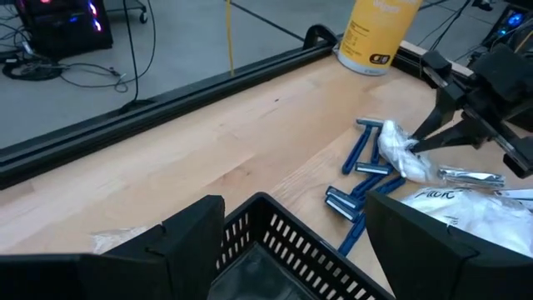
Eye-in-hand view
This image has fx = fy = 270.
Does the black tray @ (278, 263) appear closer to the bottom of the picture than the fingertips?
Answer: yes
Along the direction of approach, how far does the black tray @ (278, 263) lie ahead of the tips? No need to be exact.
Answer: 9 centimeters
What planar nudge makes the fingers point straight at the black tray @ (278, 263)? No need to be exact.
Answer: left 0 centimeters, then down 11 centimeters
